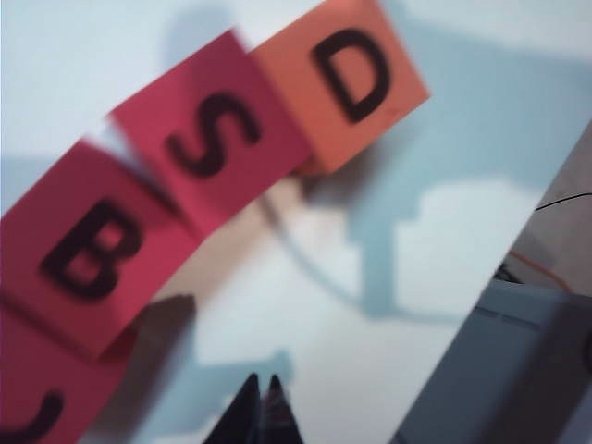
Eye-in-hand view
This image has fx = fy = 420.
Who's closer to the camera, the spot at pixel column 125, row 349 or the spot at pixel column 426, row 145?
the spot at pixel column 125, row 349
Distance of the spot at pixel column 105, row 16 from the lens in cm? Roughly is fine.
Around 18cm.
What's the distance to the spot at pixel column 334, row 166 from the camera position in cm? Roughly is fine.
It's about 16cm away.
From this vantage point, how far off is the spot at pixel column 72, row 164 in cm? Roughly is fine.
It's 13cm away.
Estimate depth: the spot at pixel column 7, row 381. In cm, please. Roughly is fine.
Roughly 13cm.
